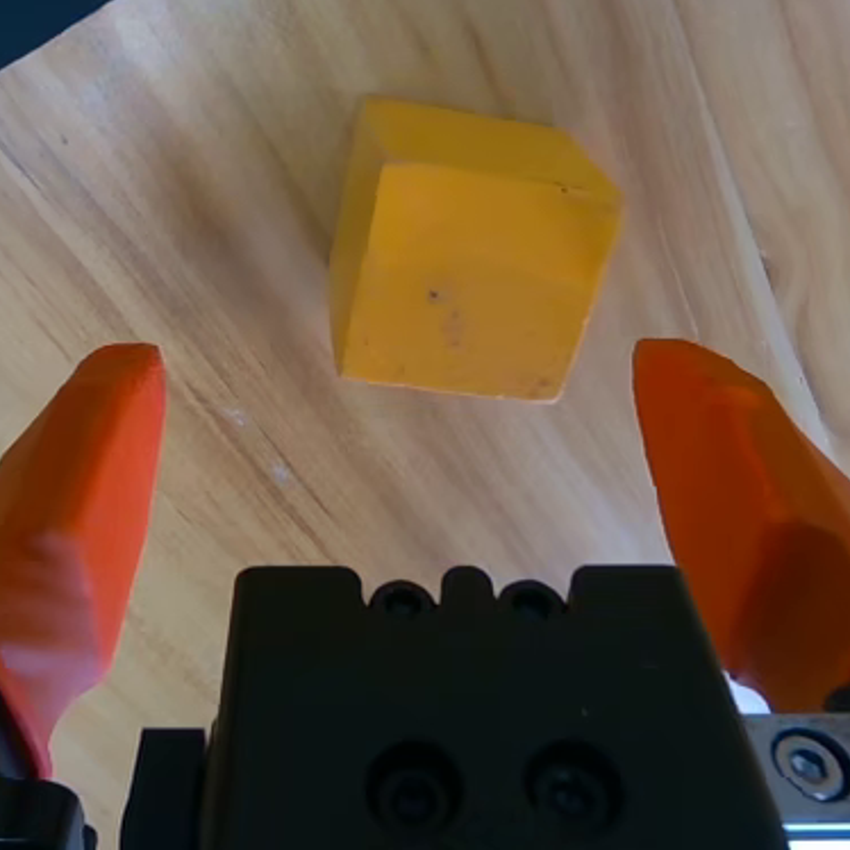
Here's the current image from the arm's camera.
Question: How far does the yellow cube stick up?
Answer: I'd say 3.9 cm.

